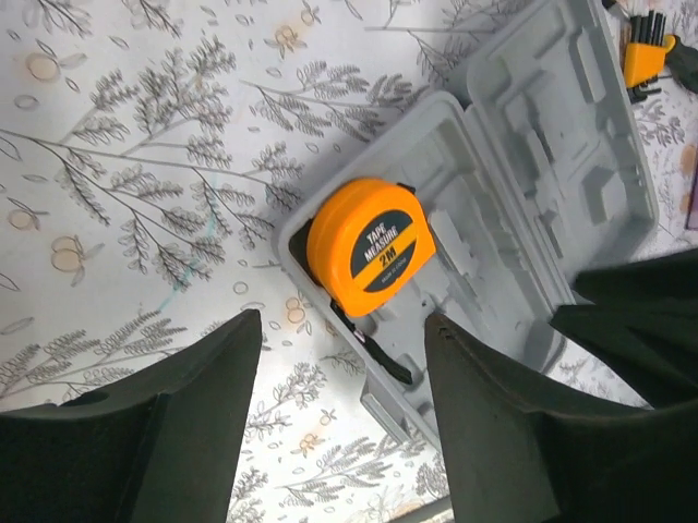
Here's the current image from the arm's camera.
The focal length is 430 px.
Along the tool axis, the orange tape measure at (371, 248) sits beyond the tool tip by 1.8 in.
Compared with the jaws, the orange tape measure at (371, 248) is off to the right.
